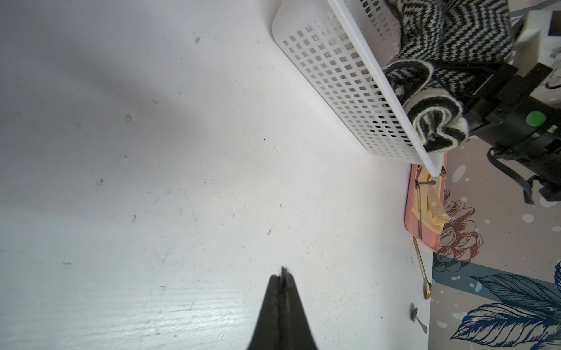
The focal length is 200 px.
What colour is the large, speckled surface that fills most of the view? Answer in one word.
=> White
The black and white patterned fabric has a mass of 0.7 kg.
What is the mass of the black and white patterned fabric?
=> The black and white patterned fabric has a mass of 0.7 kg.
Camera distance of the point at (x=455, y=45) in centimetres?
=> 24.7 cm
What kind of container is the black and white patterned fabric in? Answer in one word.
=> Basket
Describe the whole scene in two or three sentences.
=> A large, pale surface with small marks and scratches fills most of the view, with a dark pointed gripper tip at the bottom. At the upper right is a white perforated basket holding black and white patterned fabric, with dark mechanical parts beside it. Below that are a small pinkish-red tray and some utensils, near a surface decorated with flowers and leaves.
